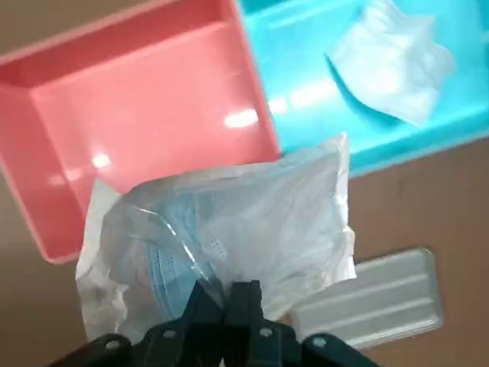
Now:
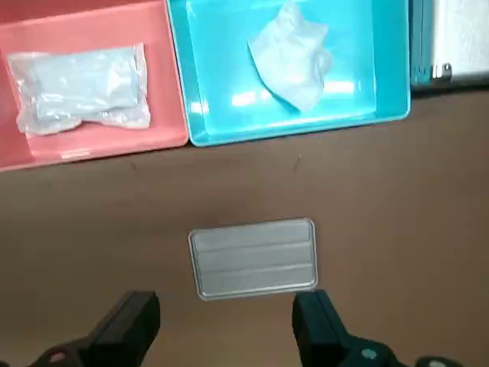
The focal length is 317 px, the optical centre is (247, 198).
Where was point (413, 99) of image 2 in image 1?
out of view
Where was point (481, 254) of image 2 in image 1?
out of view
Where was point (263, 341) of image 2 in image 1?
out of view
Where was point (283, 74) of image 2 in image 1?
[376, 83]
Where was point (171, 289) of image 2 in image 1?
hidden
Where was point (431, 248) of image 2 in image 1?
out of view
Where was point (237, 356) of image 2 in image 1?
out of view
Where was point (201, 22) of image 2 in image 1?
[267, 39]
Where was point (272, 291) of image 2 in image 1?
[387, 337]
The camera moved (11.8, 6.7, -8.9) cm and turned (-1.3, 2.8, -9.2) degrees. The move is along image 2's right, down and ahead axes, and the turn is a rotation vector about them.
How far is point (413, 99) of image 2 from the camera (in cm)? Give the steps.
Same point in image 1: out of view, so can't triangulate
Depth by eye: about 54.0 cm
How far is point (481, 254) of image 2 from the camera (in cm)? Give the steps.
Same point in image 1: out of view, so can't triangulate
Depth by eye: about 60.1 cm
